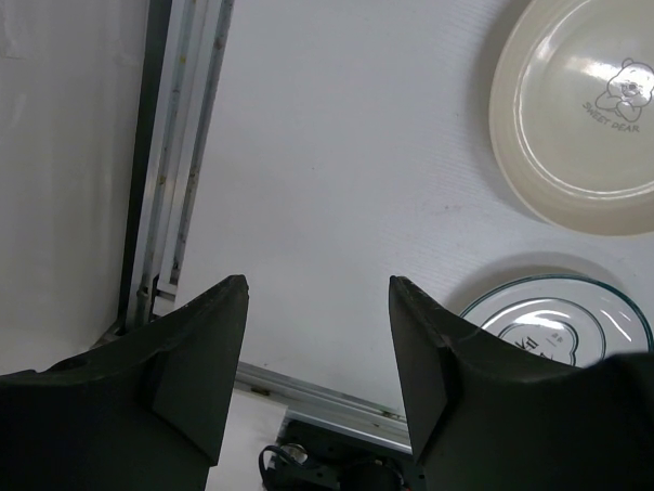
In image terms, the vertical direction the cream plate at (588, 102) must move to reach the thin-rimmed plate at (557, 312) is down.
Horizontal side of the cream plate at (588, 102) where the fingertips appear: left
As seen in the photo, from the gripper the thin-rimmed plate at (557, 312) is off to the right.
